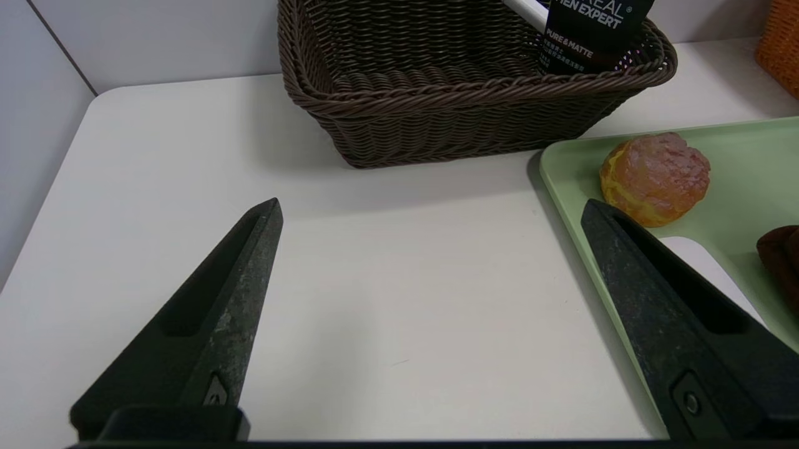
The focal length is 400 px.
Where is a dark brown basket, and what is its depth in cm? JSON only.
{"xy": [437, 106], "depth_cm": 27.1}
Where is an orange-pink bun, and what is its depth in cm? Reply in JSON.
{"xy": [656, 178], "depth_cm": 29.2}
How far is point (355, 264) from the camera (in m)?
0.304
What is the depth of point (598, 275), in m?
0.287
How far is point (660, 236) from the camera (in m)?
0.318
